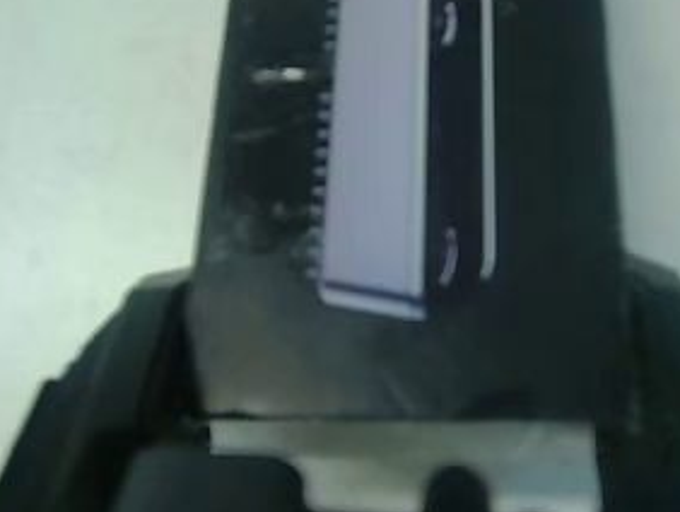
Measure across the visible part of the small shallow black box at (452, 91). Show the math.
True size ~ 5.6 cm
Opposite edges: (218, 91), (608, 91)
Size in pixels = 608 - 218 = 390 px
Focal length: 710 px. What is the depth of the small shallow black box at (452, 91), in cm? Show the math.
Depth = focal length * true size / size in pixels = 710 * 5.6 / 390 = 10.2 cm
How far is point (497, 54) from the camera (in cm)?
10.2
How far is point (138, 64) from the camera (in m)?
0.172
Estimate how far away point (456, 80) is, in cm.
10.1
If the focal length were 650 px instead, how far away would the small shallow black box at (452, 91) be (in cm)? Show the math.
Depth = focal length * true size / size in pixels = 650 * 5.6 / 390 = 9.3 cm
